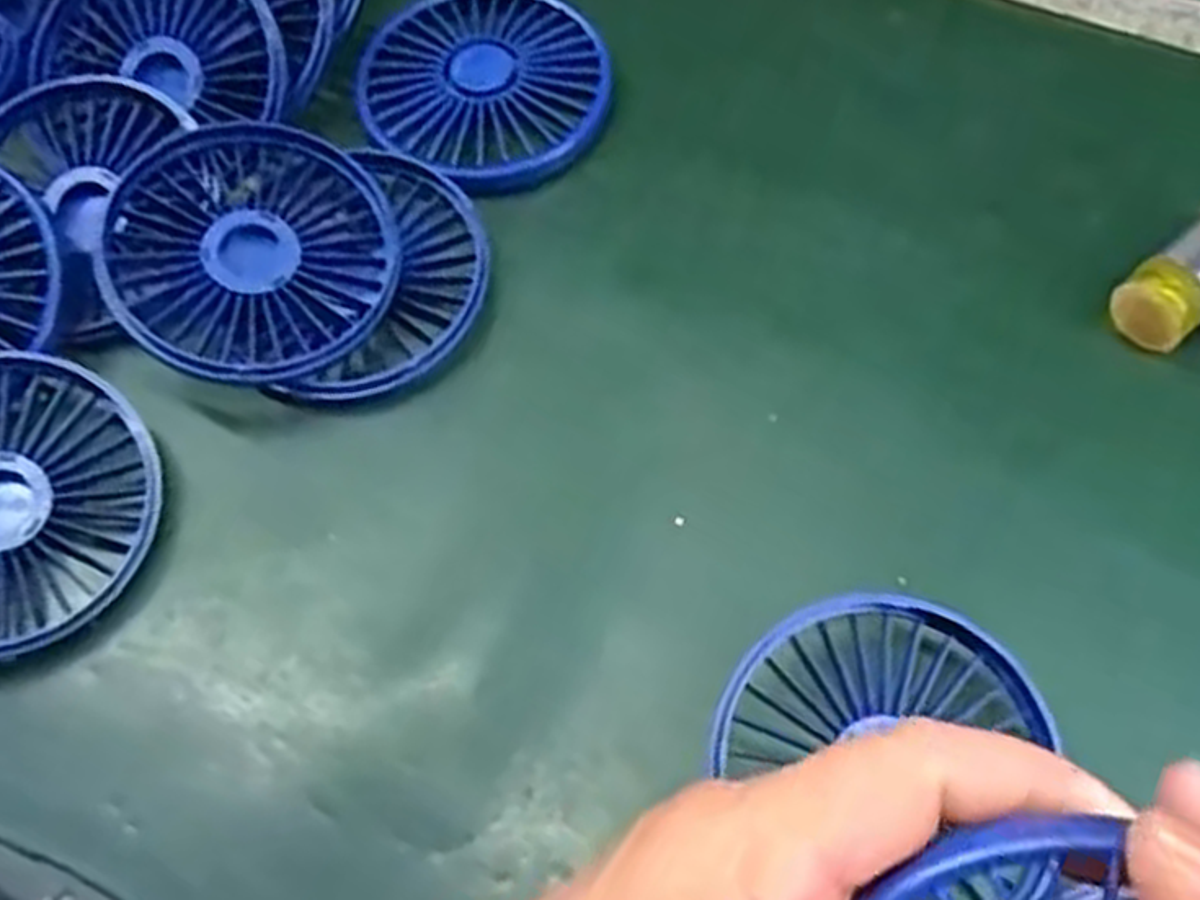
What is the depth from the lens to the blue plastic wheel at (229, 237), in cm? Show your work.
Edge pixels: (93, 256), (401, 258)
Actual size parallel to the image plane ≈ 9.7 cm
Size in the image = sqrt((401 - 93)^2 + (258 - 256)^2) = 308 px
Focal length ≈ 1250 px
Distance from the camera = focal length * actual size / size in the image = 1250 * 9.7 / 308 = 39.4 cm
